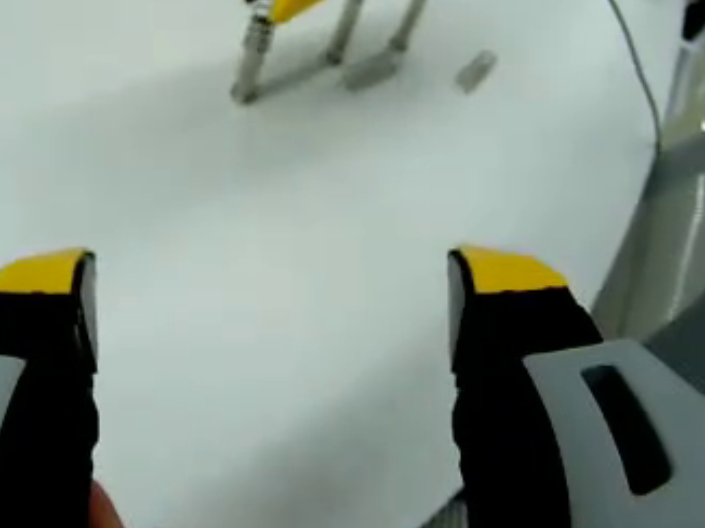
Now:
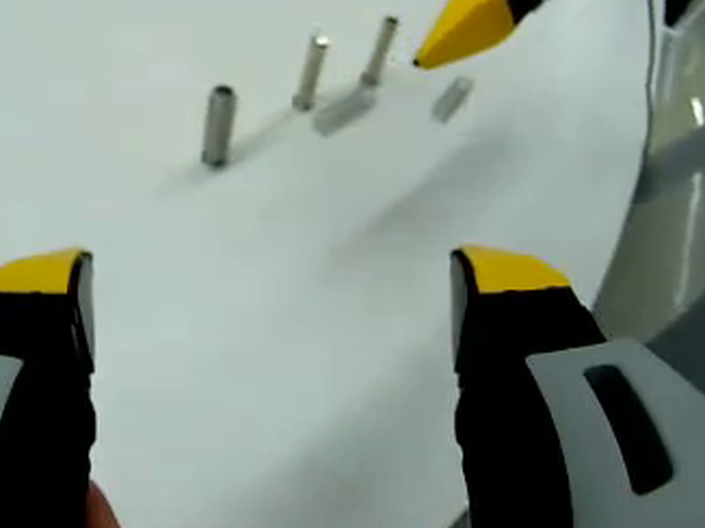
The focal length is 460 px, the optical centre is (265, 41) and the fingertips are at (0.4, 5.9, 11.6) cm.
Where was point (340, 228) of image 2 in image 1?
[359, 191]
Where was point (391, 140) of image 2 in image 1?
[415, 105]
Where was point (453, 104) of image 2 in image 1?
[476, 77]
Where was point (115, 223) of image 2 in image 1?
[134, 171]
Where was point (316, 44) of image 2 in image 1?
[354, 0]
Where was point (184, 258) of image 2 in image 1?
[203, 203]
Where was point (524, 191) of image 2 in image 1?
[540, 170]
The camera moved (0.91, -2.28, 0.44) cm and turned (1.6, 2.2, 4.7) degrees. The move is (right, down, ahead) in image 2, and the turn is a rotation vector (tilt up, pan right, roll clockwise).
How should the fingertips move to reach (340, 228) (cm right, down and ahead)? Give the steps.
Same point in image 1: (359, 191)
Lens distortion: too large to triangulate
Depth by eye ~ 24.3 cm
Right of the camera ~ 4.3 cm
Down from the camera ~ 10.6 cm
Offset = (right, down, depth) - fingertips = (4.3, 10.6, 24.3) - (0.4, 5.9, 11.6) = (3.9, 4.7, 12.7) cm
Is that point where the fingertips would close? no
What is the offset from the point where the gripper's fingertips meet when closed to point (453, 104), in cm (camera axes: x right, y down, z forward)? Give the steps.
Same point in image 1: (476, 77)
Lens distortion: too large to triangulate
Depth by eye ~ 33.6 cm
Right of the camera ~ 14.7 cm
Down from the camera ~ 5.0 cm
Offset = (right, down, depth) - fingertips = (14.7, 5.0, 33.6) - (0.4, 5.9, 11.6) = (14.3, -0.9, 22.0) cm
Is that point where the fingertips would close? no
